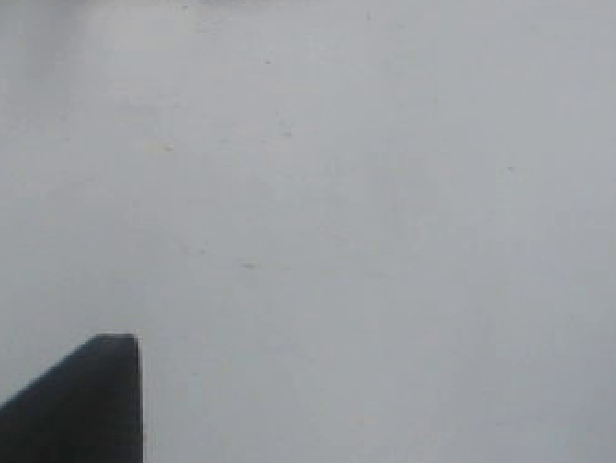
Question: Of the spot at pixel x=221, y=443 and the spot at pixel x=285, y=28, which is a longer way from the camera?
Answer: the spot at pixel x=285, y=28

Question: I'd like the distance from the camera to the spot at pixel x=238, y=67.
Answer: approx. 499 mm

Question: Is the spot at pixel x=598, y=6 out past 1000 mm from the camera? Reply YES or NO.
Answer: NO

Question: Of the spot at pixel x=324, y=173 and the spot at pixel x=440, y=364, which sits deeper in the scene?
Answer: the spot at pixel x=324, y=173

